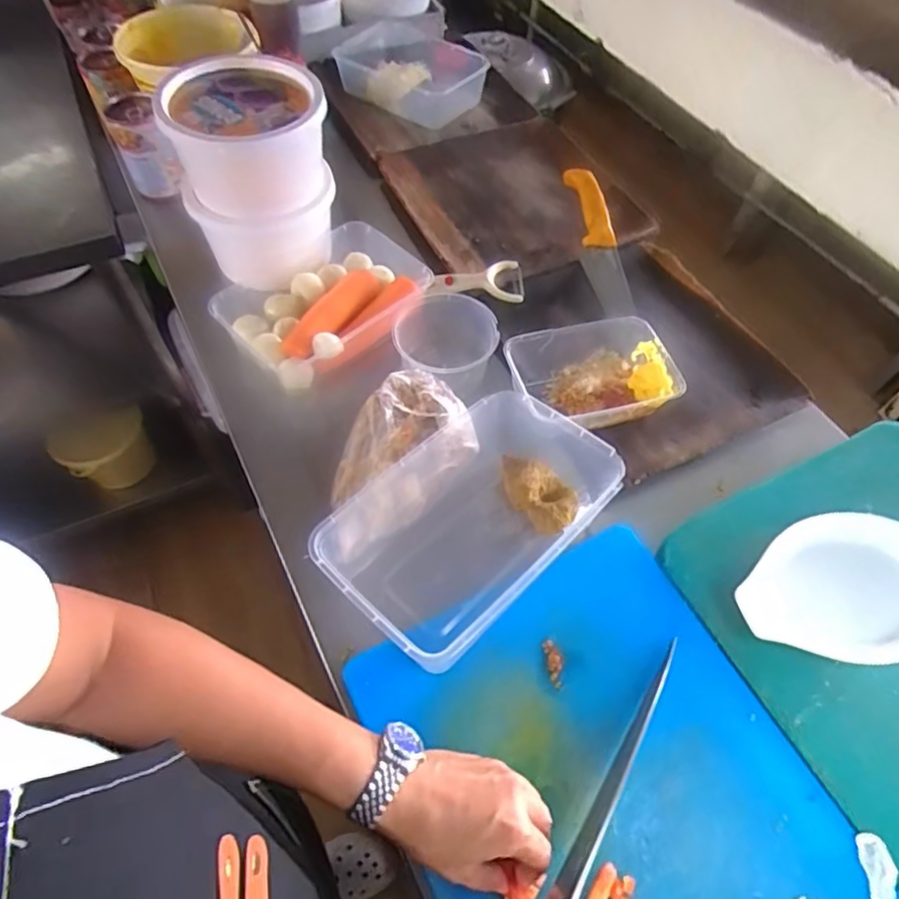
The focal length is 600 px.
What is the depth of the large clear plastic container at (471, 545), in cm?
54.7
